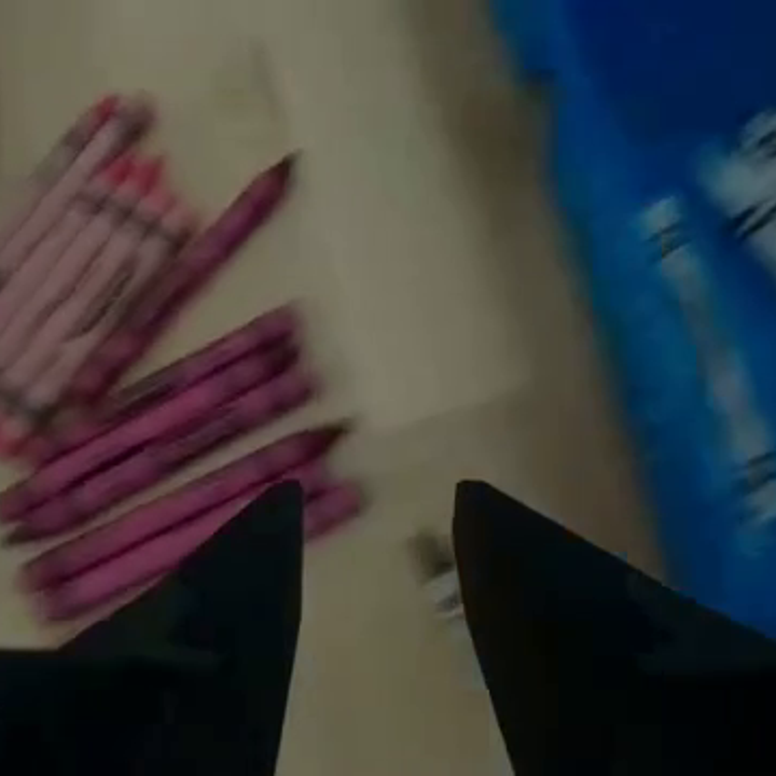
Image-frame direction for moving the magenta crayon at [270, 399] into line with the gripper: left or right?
right
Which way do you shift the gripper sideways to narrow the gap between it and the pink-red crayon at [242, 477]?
left
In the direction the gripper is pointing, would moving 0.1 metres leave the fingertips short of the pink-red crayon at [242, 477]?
no
